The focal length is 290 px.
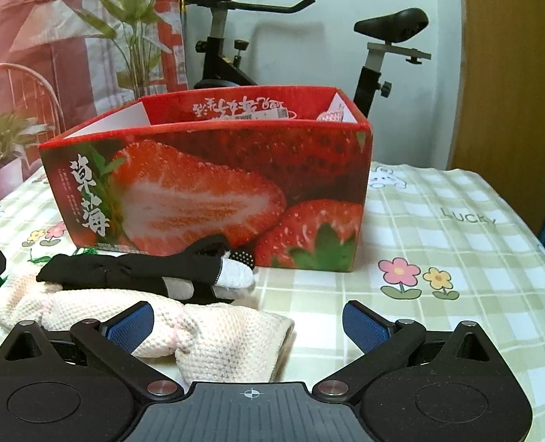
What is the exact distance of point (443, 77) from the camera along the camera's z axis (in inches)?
32.40

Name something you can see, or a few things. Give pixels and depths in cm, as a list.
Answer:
- exercise bike (378, 53): 75.2 cm
- cream knitted cloth (199, 331): 15.9 cm
- red strawberry box (207, 188): 21.9 cm
- black glove (133, 270): 19.9 cm

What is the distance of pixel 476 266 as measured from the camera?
24.2 centimetres

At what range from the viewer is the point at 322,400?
0.05 m

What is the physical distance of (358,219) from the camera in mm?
219

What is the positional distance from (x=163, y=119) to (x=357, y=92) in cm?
66.9

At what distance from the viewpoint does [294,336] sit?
19.6 centimetres

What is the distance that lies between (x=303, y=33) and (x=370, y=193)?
1018mm

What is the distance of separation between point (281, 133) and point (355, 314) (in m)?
0.12

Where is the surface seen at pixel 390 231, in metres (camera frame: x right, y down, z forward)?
(0.130, 0.011, 0.301)

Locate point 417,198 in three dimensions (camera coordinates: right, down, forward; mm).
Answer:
(201, -33, 366)

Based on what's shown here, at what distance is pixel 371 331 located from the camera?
0.11 meters

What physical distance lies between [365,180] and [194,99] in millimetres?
306

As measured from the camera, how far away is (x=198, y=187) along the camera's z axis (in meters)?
0.22

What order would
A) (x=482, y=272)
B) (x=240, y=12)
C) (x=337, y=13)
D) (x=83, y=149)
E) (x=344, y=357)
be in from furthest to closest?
1. (x=240, y=12)
2. (x=337, y=13)
3. (x=482, y=272)
4. (x=83, y=149)
5. (x=344, y=357)

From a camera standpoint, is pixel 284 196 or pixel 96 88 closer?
pixel 284 196

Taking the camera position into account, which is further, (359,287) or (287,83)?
(287,83)

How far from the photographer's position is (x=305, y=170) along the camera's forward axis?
20.2cm
